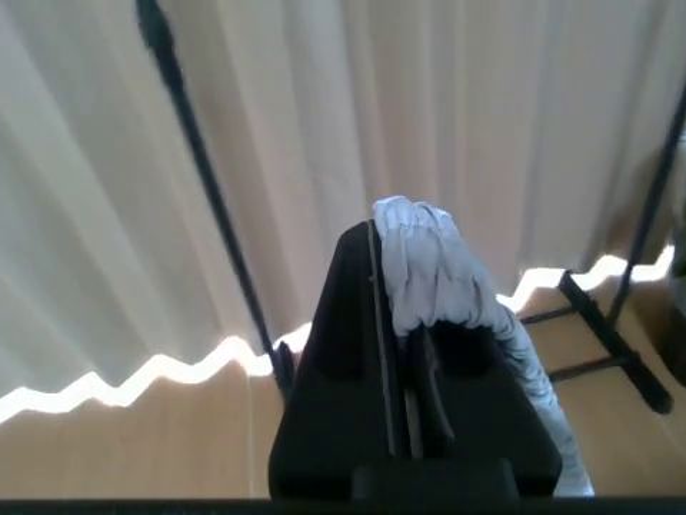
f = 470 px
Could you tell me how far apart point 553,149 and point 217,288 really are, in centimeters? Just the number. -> 76.4
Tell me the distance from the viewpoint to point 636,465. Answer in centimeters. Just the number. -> 84.9
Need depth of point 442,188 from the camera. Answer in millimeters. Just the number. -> 935
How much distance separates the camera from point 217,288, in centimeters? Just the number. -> 103.2
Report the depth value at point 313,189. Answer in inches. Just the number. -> 35.3
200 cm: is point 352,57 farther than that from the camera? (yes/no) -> no
